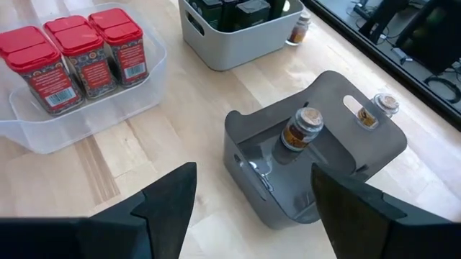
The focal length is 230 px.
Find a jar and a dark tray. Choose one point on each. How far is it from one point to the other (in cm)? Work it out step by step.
Jar: pixel (305, 125), depth ≈ 29.6 cm
Dark tray: pixel (269, 169), depth ≈ 31.8 cm
Gap across the image ≈ 7.2 cm
Depth gap = 31.8 - 29.6 = 2.2 cm
Straight-line distance = √(gap across the image² + depth gap²) = √(7.2² + 2.2²) = 7.5 cm
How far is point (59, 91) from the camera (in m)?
0.280
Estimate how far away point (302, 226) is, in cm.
28.5
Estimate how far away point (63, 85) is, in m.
0.280
